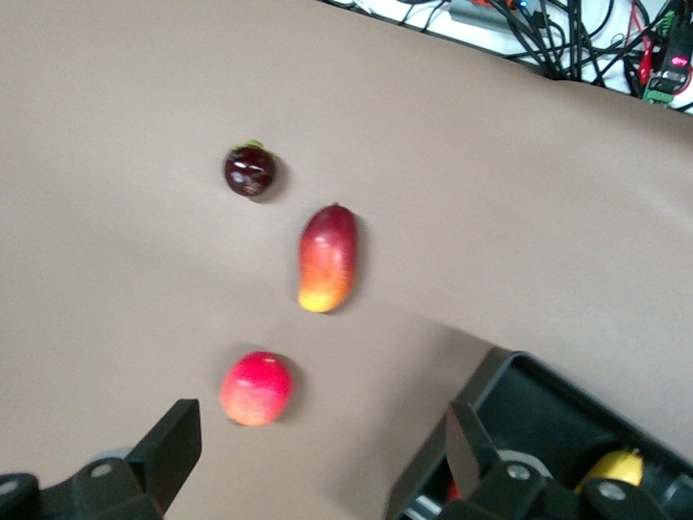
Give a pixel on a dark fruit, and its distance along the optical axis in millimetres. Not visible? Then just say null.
(251, 171), 476 mm
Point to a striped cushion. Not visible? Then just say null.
null
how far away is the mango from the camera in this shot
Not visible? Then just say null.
Estimated at 452 mm.
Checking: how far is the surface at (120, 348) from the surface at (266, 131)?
Estimated: 336 mm.
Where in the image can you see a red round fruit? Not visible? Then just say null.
(258, 388)
